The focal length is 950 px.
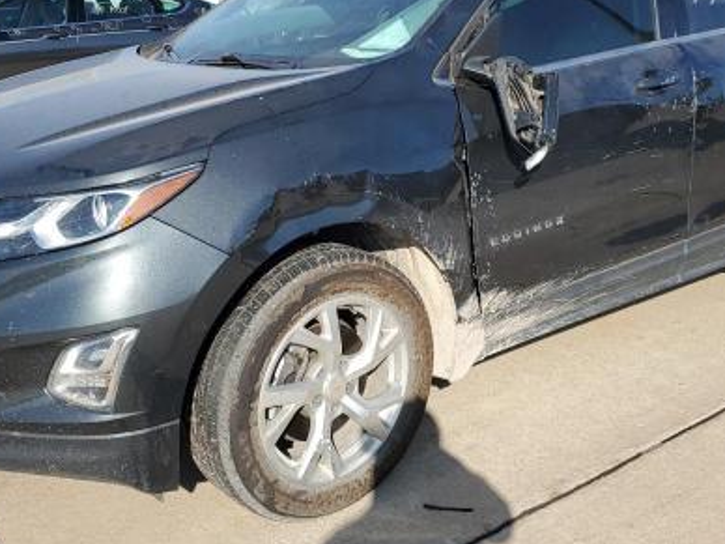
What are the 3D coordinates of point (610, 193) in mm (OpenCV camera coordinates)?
(872, -276, 3313)

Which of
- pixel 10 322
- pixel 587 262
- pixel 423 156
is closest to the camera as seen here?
pixel 10 322

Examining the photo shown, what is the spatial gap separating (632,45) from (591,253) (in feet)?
2.55

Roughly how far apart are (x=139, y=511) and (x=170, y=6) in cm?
796

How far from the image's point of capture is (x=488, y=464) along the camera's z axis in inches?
122

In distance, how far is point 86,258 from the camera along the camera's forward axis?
2.35 meters

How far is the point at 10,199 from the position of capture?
2.40 meters

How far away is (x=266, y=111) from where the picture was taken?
2.63m

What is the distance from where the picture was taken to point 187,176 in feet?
8.01

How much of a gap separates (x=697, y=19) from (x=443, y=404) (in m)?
1.79

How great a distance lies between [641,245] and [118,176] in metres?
2.01

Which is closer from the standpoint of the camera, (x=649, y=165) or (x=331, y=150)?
(x=331, y=150)

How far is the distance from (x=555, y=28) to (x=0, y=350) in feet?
6.65

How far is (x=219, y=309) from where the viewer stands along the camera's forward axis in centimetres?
248

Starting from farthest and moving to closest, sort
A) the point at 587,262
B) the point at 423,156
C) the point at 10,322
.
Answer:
the point at 587,262 → the point at 423,156 → the point at 10,322

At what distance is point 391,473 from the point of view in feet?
10.0

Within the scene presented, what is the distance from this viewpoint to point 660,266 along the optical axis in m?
3.62

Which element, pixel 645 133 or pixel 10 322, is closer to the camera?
pixel 10 322

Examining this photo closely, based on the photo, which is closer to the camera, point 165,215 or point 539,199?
point 165,215

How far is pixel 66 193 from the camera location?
2381 millimetres

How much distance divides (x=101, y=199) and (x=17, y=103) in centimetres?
88

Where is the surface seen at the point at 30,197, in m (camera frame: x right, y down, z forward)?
(-0.82, -0.19, 2.39)

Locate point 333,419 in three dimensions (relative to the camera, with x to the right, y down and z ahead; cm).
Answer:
(-8, 43, 285)
